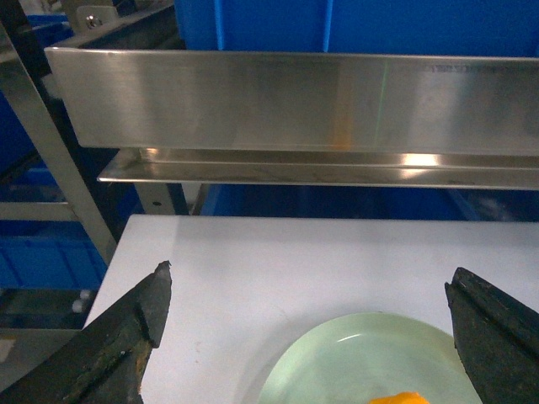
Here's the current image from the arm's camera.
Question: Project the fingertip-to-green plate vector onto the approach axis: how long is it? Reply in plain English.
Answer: Roughly 8.7 centimetres.

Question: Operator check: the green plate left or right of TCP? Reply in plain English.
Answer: Should be right.

